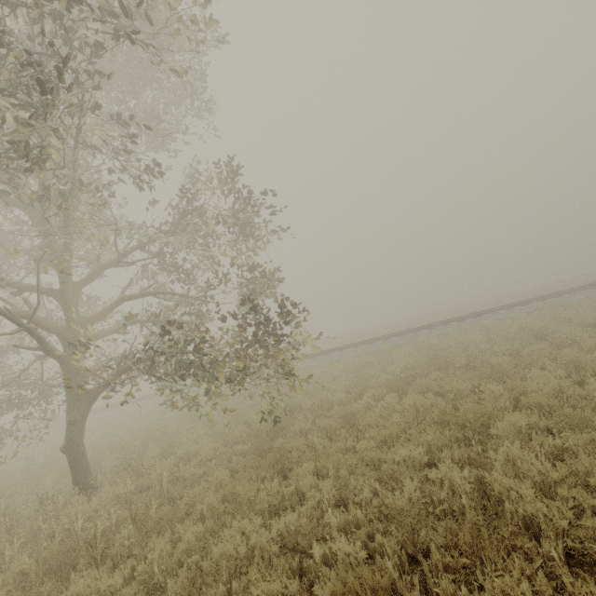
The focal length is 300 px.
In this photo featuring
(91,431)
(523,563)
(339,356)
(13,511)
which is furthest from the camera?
(339,356)

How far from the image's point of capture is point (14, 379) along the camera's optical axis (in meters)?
9.66

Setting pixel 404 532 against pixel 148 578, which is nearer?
pixel 404 532

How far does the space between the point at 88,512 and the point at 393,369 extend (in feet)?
34.8

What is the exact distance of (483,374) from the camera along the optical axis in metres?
8.38

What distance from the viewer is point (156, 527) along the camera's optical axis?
17.8ft

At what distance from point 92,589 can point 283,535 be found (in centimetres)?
273

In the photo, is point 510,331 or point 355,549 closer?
point 355,549

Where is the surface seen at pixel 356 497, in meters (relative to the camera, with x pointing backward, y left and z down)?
(-4.83, -0.94, 3.24)

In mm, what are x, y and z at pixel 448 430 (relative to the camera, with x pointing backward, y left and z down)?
(-6145, -3101, 2736)

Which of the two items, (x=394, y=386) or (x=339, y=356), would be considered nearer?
(x=394, y=386)

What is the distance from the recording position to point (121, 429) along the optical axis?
1509 cm

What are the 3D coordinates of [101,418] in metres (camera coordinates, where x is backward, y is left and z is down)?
(-20.42, 13.50, 8.26)

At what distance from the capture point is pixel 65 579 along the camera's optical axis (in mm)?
4926

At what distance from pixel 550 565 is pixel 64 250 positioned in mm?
11241

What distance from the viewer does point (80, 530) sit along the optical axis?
5.87 meters

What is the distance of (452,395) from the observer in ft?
25.5

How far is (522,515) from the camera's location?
3574 millimetres

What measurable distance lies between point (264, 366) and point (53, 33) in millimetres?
6807

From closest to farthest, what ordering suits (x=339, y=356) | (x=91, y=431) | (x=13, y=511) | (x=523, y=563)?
(x=523, y=563) → (x=13, y=511) → (x=91, y=431) → (x=339, y=356)

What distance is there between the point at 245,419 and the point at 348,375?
5562 mm

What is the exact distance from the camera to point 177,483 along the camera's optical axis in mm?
6969

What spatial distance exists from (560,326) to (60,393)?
19.8 m
